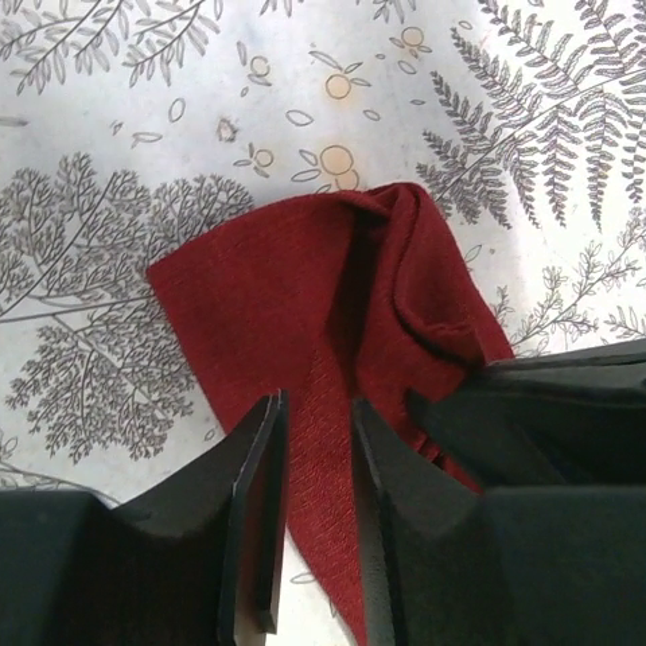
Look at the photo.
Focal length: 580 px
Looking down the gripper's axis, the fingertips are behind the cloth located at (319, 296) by 38 millimeters.
